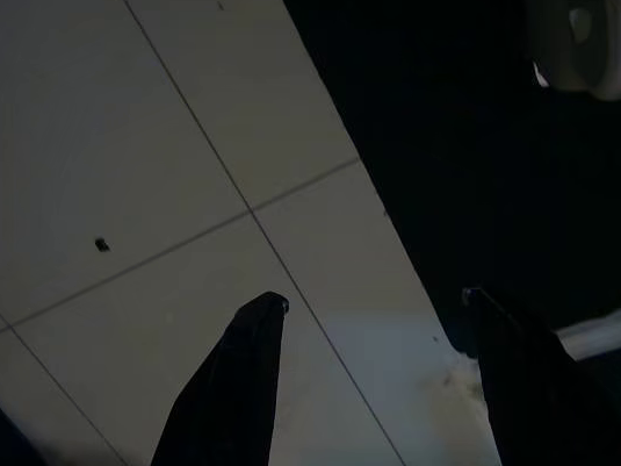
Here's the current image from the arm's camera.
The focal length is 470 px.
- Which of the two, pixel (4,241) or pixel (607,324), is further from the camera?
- pixel (4,241)
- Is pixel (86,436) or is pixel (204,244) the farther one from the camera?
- pixel (86,436)
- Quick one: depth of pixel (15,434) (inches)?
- about 37.1 inches
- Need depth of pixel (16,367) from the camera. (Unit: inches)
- about 37.2 inches
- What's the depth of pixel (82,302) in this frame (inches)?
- about 32.8 inches
